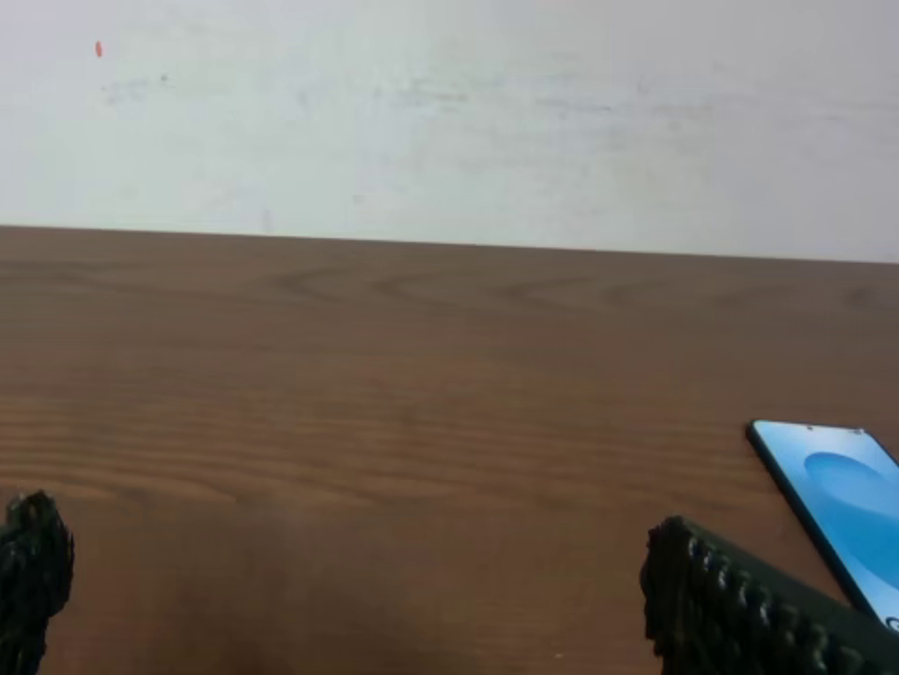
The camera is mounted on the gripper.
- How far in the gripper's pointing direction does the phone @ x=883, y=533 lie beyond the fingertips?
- Approximately 16.3 cm.
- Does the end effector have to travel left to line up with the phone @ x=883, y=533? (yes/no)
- No.
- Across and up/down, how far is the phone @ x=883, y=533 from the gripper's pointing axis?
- 26.8 cm right / 15.3 cm down.
